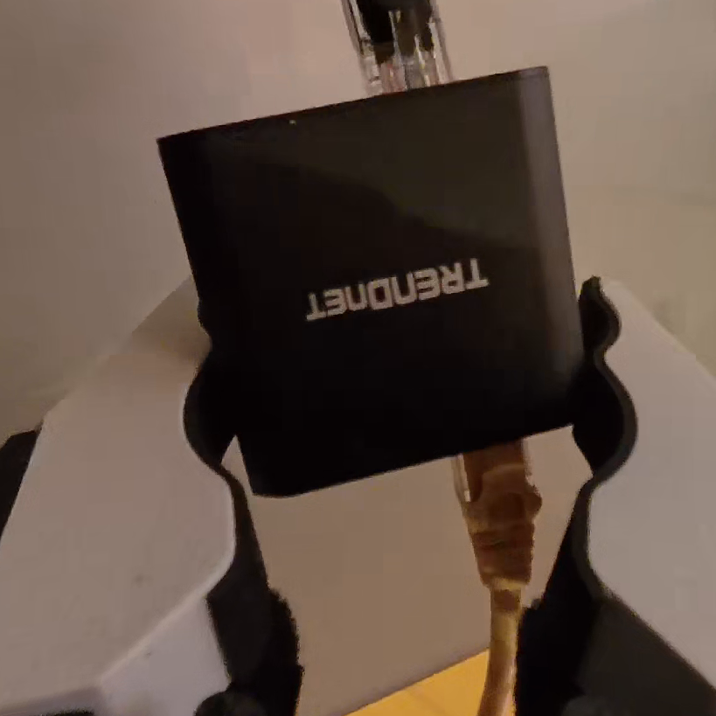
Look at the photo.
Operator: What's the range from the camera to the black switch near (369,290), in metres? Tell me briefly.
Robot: About 0.093 m.
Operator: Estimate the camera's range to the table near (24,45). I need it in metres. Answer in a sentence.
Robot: The table near (24,45) sits about 0.188 m away.
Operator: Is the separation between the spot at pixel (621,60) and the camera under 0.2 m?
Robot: no
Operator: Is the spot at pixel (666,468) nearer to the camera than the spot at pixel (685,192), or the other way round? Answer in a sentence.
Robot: The spot at pixel (666,468) is closer to the camera.
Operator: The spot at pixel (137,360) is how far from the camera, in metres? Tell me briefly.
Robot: Close to 0.105 m.
